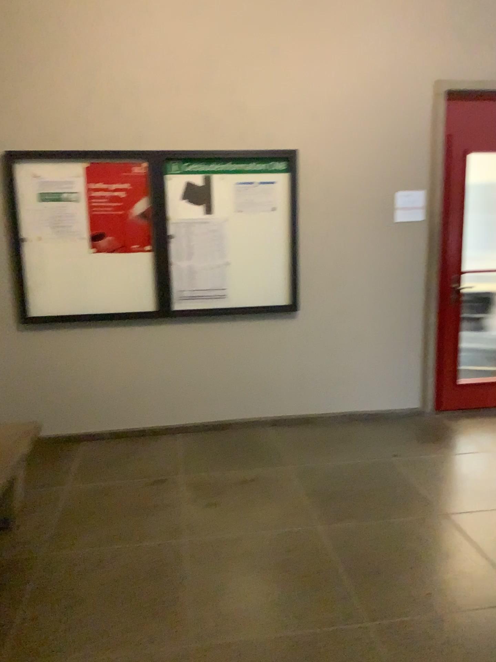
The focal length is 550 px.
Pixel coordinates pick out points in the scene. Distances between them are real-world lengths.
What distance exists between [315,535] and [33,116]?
10.0ft

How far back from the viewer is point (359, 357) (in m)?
4.15

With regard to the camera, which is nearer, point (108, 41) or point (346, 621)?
point (346, 621)

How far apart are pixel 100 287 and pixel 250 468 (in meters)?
1.60

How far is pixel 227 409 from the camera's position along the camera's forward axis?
13.4 ft

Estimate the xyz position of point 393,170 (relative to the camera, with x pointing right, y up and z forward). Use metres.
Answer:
(1.04, 1.15, 3.91)

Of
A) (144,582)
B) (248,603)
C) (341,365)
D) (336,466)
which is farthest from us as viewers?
(341,365)

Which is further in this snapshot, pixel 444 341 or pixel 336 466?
pixel 444 341

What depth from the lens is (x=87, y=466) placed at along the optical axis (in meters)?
3.49

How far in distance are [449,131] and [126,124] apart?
2295 millimetres

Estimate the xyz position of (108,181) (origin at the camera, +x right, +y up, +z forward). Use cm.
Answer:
(-94, 101, 367)

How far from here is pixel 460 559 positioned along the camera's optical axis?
7.99ft

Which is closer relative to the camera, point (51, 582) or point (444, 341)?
point (51, 582)

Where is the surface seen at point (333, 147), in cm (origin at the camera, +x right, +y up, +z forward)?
(60, 128, 383)

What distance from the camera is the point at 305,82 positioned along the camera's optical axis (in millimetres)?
3714

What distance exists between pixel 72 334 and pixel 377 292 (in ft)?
7.30

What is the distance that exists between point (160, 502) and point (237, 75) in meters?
2.76

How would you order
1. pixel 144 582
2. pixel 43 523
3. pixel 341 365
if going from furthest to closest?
pixel 341 365, pixel 43 523, pixel 144 582

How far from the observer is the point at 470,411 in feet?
14.1

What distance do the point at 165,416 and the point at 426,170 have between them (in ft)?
8.53

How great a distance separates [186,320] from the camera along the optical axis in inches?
154

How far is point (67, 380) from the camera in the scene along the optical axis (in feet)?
12.7

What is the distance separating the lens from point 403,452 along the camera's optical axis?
3563 millimetres
